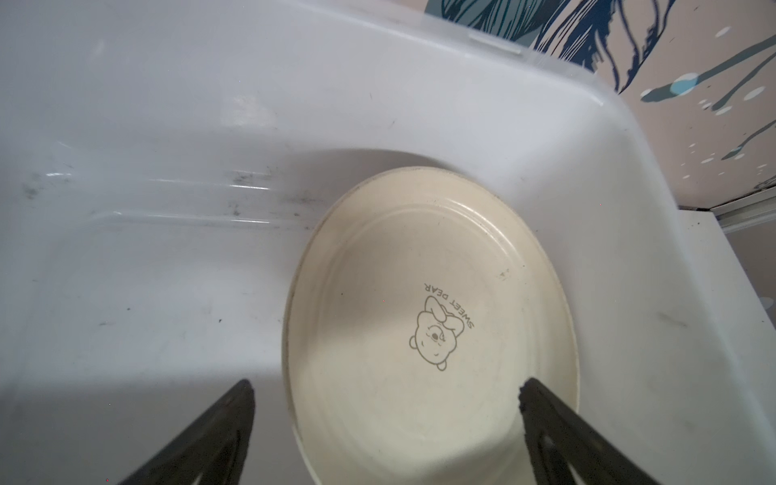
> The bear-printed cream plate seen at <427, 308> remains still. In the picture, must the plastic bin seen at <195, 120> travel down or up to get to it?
down
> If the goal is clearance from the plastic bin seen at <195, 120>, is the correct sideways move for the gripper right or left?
right
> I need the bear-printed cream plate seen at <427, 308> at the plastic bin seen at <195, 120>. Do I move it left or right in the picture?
left
